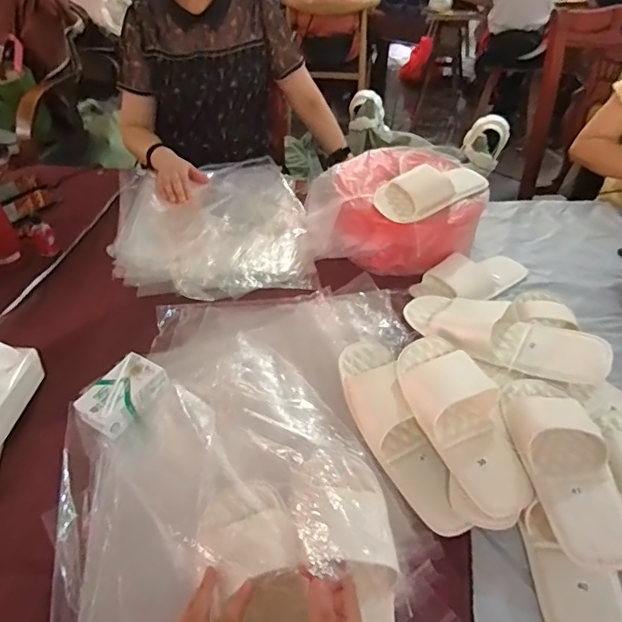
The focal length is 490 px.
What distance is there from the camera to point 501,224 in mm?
972

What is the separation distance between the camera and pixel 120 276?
851 millimetres

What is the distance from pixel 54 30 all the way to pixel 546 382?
180.6 cm

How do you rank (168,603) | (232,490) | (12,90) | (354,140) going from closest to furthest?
1. (168,603)
2. (232,490)
3. (354,140)
4. (12,90)

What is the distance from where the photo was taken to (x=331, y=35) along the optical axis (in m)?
2.17

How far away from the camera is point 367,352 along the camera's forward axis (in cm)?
68.7

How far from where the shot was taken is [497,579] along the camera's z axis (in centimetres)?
51.8

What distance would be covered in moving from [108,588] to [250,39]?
1.15 m

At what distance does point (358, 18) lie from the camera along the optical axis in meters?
2.14

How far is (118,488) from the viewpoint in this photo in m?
0.58

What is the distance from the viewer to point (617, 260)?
882 mm

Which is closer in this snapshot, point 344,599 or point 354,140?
point 344,599

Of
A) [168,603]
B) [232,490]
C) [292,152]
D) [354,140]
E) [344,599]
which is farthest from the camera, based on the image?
[292,152]

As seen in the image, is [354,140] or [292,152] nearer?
[354,140]

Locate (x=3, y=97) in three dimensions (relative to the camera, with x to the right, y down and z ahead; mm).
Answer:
(-1002, -694, 1593)

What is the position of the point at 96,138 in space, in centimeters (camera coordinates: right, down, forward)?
(-83.5, -67.3, 191.0)

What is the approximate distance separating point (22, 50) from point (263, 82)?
3.179 feet

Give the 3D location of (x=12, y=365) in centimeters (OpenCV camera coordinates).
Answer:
(-38.7, 7.0, 63.5)

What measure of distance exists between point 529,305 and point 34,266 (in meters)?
0.85

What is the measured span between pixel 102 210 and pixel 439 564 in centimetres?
87.8

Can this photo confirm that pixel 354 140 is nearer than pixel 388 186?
No

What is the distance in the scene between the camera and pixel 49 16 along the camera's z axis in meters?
1.58

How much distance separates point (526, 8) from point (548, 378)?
6.366 feet
